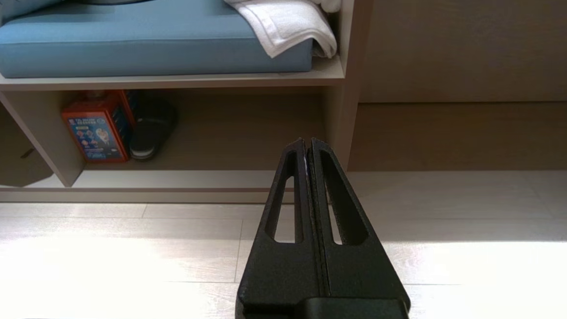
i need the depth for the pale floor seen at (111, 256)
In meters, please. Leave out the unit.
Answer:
0.856
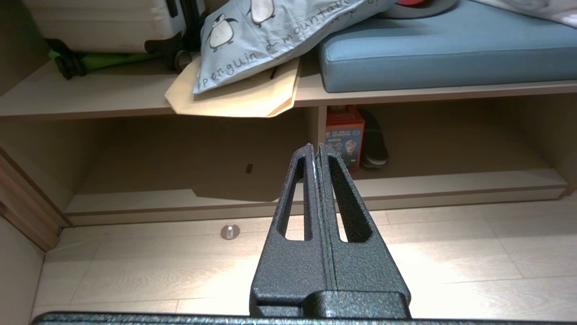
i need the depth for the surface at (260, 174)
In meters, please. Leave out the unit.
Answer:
0.986
